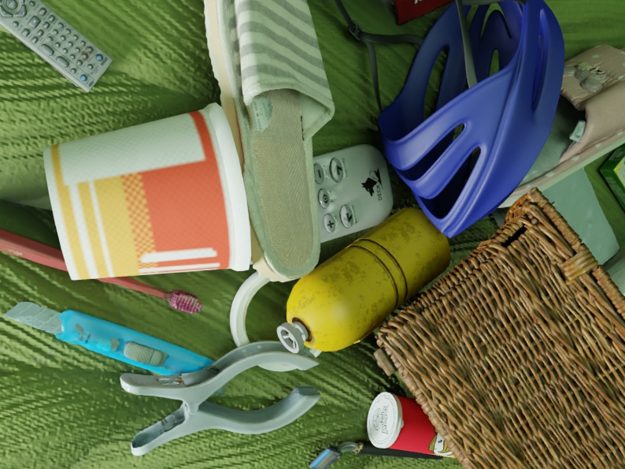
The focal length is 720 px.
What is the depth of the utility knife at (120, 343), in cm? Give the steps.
Edges: (13, 306), (197, 369)
True span across the view ≈ 15.6 cm
Span in pixels = sqrt((197 - 13)^2 + (369 - 306)^2) = 194 px
Depth = focal length * true span / span in pixels = 720 * 15.6 / 194 = 57.9 cm
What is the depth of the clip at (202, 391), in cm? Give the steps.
Edges: (125, 391), (315, 357)
True span across the view ≈ 16.2 cm
Span in pixels = sqrt((315 - 125)^2 + (391 - 357)^2) = 193 px
Depth = focal length * true span / span in pixels = 720 * 16.2 / 193 = 60.4 cm
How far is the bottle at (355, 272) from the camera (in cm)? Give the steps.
Edges: (281, 344), (441, 232)
True span across the view ≈ 16.6 cm
Span in pixels = sqrt((441 - 281)^2 + (344 - 232)^2) = 195 px
Depth = focal length * true span / span in pixels = 720 * 16.6 / 195 = 61.3 cm
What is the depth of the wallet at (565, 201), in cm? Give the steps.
Edges: (499, 226), (591, 183)
True span across the view ≈ 10.3 cm
Span in pixels = sqrt((591 - 499)^2 + (226 - 183)^2) = 102 px
Depth = focal length * true span / span in pixels = 720 * 10.3 / 102 = 72.7 cm
